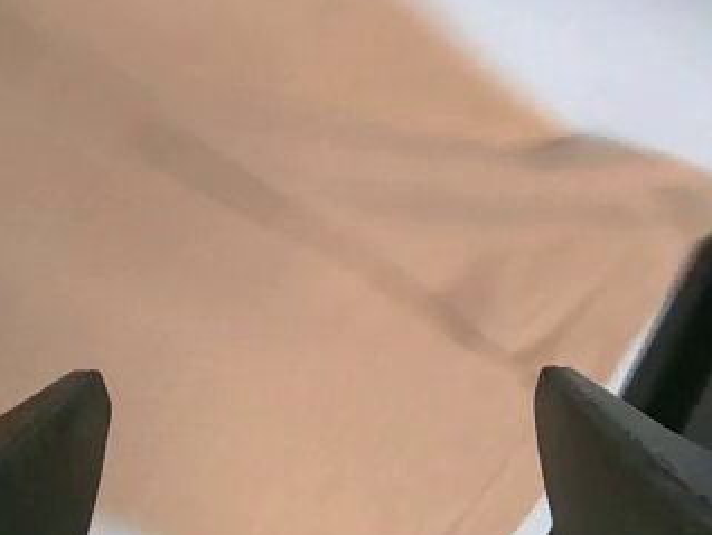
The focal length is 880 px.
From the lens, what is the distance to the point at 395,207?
30.6cm

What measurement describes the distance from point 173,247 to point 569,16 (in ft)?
0.524

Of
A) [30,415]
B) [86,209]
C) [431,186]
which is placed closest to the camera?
[30,415]

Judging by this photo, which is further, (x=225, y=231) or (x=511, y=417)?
(x=511, y=417)

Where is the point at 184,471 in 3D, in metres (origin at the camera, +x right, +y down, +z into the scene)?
(-0.062, 0.071, 0.306)

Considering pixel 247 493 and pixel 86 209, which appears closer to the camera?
pixel 86 209

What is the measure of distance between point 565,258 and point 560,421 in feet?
0.661

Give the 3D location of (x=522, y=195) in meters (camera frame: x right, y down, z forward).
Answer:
(0.059, -0.028, 0.319)

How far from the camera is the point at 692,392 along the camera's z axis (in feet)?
1.173

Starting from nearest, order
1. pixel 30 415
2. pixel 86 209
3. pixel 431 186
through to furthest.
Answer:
pixel 30 415 → pixel 86 209 → pixel 431 186

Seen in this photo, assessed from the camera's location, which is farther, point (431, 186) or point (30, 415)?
point (431, 186)

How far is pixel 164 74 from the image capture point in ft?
0.890

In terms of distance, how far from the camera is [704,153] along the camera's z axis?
0.336 meters

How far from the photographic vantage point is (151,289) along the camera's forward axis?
287mm

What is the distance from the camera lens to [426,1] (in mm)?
292

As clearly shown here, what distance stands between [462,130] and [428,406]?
10.1 centimetres

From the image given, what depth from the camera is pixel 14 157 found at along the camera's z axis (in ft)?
0.863

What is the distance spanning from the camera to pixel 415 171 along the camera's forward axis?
0.305 meters

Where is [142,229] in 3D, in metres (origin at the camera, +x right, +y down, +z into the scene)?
(-0.071, -0.014, 0.281)

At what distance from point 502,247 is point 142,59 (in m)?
0.143

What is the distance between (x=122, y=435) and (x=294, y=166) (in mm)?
110

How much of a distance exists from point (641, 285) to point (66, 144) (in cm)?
21.9

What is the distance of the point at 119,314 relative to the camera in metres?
0.286
